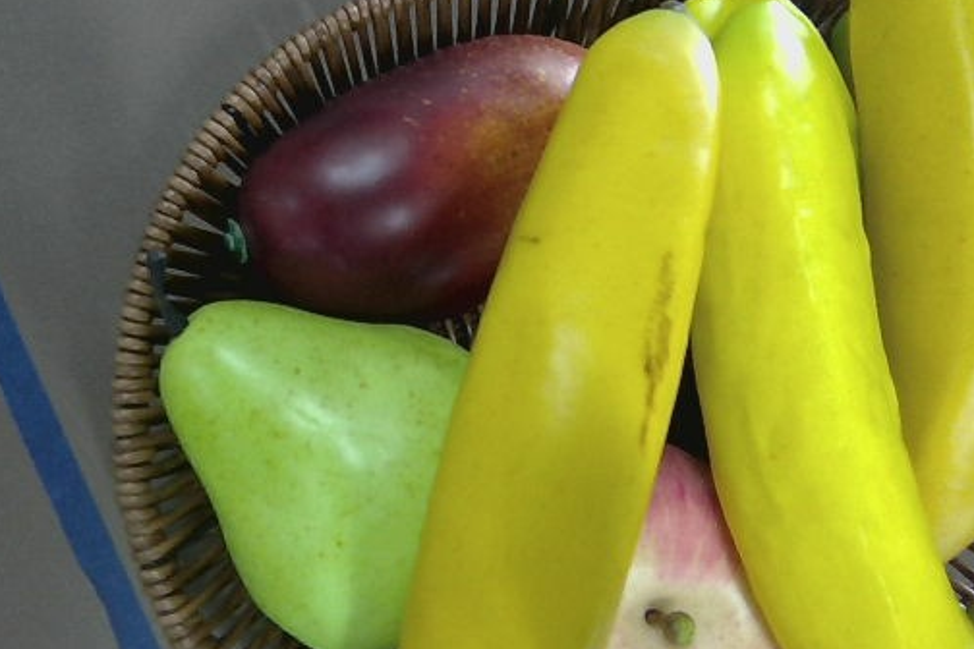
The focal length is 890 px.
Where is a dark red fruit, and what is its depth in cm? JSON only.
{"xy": [391, 174], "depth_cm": 20.3}
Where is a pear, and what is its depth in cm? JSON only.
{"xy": [314, 483], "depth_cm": 18.7}
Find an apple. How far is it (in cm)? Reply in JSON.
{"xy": [683, 628], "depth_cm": 19.9}
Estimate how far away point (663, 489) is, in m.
0.205
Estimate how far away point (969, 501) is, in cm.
19.9
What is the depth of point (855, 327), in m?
0.188
